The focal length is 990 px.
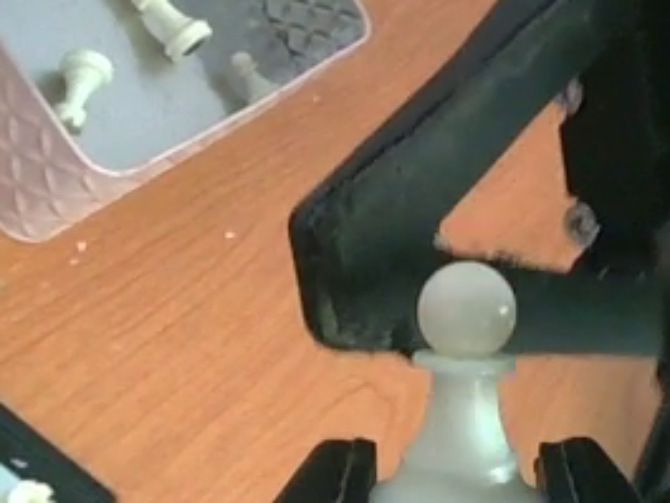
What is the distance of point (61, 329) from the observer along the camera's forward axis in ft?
1.050

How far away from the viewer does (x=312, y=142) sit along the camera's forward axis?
0.437m

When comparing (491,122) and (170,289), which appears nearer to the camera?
(491,122)

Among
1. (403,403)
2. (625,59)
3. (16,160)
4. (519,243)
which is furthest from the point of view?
(519,243)

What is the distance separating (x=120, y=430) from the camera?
32.1 centimetres

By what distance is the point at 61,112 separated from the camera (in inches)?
13.23

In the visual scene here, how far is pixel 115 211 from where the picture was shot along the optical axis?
13.81 inches

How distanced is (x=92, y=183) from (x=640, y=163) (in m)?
0.193

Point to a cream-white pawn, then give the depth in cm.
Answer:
[461, 405], 8.0 cm

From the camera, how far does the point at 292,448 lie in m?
0.365

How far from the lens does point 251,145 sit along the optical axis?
1.344ft

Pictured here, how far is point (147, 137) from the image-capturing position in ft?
1.213

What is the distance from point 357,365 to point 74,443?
0.128m

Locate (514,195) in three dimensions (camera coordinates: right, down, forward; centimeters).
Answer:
(9.9, -3.0, 53.7)

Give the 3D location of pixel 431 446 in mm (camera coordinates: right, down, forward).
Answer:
(8, 15, 80)

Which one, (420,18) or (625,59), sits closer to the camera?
(625,59)

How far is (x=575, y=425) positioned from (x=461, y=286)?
42.9 centimetres

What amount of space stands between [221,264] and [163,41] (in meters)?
0.091
